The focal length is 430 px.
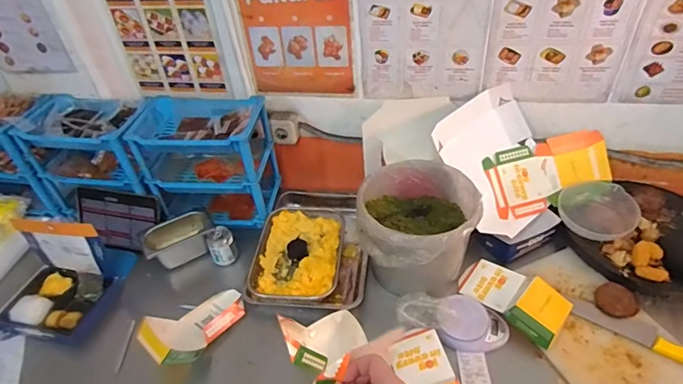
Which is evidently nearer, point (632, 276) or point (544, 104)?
point (632, 276)

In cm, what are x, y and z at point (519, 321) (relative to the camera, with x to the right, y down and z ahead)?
(36.5, 26.7, 87.5)

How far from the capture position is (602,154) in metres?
1.101

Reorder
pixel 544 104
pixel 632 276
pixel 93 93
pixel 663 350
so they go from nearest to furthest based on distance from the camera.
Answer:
pixel 663 350 → pixel 632 276 → pixel 544 104 → pixel 93 93

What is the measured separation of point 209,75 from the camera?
1194 millimetres

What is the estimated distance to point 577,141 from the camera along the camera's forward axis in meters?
1.107

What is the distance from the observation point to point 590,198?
109.0 centimetres

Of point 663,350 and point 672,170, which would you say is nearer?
point 663,350

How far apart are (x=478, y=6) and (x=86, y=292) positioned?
3.830 feet

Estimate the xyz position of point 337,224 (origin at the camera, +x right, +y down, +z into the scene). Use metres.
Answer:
(-0.010, 0.088, 1.148)

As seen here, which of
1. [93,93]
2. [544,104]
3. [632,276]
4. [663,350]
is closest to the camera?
[663,350]

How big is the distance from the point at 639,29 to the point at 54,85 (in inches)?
58.00

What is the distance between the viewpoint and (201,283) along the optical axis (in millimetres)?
1126

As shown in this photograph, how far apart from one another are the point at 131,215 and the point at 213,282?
29.7cm

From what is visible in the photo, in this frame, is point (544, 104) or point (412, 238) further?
point (544, 104)

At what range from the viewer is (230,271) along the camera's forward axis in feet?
3.715

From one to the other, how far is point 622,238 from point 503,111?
41.1 centimetres

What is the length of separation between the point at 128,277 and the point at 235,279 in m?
0.267

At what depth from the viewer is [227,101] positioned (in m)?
1.185

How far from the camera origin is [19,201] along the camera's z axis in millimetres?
1195

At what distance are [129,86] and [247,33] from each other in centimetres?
40.7

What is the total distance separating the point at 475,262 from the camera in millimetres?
1052

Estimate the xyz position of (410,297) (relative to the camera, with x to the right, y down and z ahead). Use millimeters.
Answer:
(154, 236, 948)
